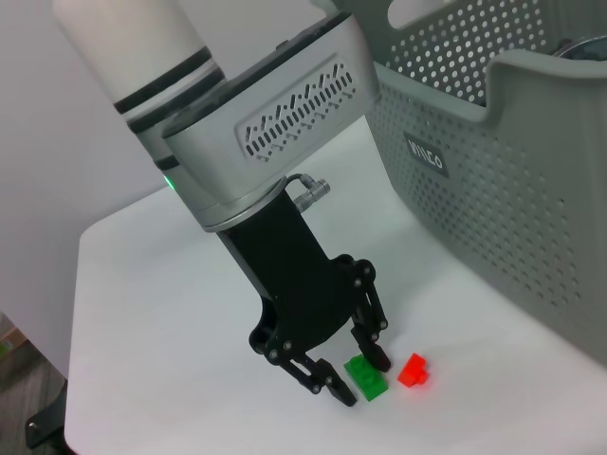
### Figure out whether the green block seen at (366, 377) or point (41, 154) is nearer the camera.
the green block seen at (366, 377)

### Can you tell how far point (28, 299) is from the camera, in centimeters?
81.3 centimeters

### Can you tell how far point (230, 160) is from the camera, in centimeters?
27.2 centimeters

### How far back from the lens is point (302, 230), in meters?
0.313 meters

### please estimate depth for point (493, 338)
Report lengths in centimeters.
37.4 centimeters

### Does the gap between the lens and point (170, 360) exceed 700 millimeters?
no

